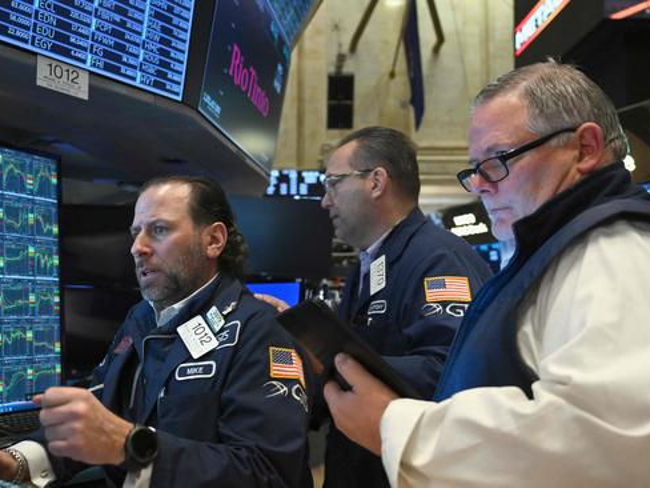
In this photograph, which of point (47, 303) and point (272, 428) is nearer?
point (272, 428)

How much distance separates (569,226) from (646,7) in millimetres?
4894

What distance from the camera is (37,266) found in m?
2.56

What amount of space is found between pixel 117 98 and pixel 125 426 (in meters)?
1.48

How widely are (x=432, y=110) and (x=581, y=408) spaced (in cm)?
1330

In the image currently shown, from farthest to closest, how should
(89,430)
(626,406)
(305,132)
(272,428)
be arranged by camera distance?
(305,132), (272,428), (89,430), (626,406)

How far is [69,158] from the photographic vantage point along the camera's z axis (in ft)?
11.3

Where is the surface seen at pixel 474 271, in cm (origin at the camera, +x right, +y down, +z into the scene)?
(47, 9, 238)

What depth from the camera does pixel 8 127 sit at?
9.49ft

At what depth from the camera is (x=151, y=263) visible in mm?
2074

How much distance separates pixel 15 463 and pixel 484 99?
1339mm

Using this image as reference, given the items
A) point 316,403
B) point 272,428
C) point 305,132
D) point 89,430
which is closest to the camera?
point 89,430

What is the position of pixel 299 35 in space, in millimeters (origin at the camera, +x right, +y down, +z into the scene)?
(-163, -1301, 4638)

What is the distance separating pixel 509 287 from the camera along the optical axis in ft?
4.08

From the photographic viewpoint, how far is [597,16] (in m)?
5.54

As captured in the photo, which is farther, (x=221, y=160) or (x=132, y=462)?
(x=221, y=160)

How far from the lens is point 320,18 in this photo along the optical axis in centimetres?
1373

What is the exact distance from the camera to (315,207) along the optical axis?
438cm

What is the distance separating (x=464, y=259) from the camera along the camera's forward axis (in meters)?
2.38

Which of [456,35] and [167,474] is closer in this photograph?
[167,474]

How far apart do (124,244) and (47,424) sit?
207 cm

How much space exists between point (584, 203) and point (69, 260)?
8.42ft

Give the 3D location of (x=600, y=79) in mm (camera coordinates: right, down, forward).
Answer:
(2370, -1420, 6531)
